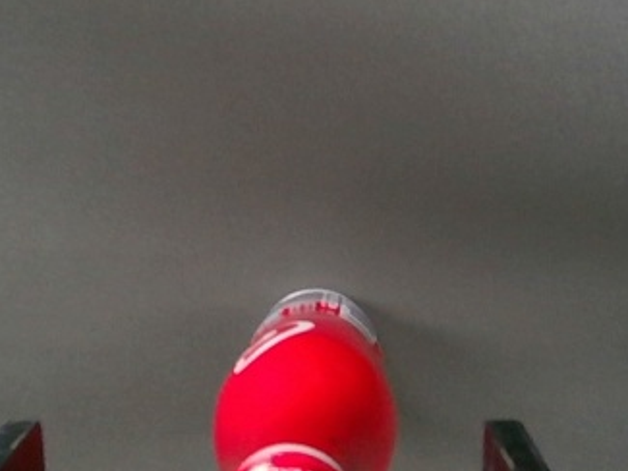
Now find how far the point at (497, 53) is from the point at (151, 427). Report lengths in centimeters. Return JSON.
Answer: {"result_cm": 21.8}
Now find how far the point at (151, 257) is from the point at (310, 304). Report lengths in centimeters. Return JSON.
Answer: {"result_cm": 7.4}
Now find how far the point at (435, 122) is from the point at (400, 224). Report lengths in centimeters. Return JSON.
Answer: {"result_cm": 4.7}
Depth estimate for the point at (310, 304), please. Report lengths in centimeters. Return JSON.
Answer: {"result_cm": 29.6}
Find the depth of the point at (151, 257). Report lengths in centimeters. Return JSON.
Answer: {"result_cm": 32.0}
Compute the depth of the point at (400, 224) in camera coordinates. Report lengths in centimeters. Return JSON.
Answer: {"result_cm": 32.0}
